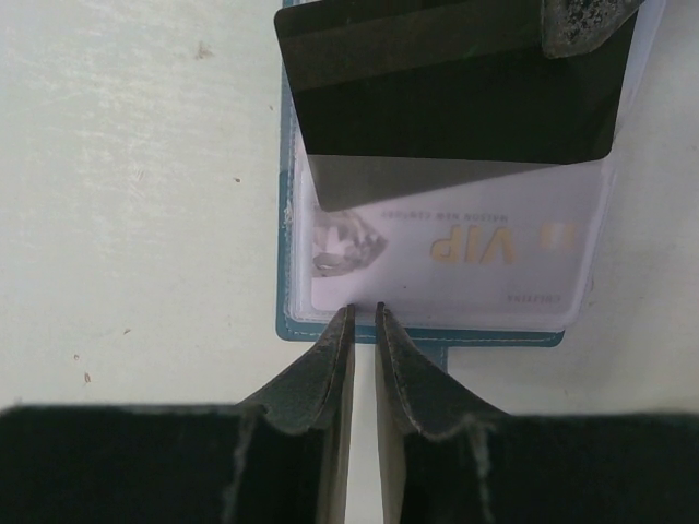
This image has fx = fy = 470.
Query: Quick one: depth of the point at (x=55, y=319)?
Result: About 16.1 cm.
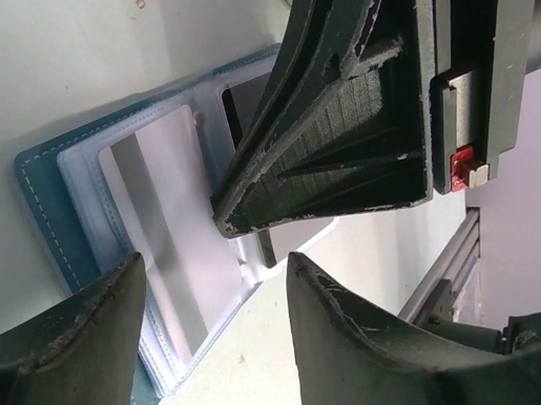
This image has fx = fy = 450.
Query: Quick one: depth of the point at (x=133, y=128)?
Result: About 14.4 cm.
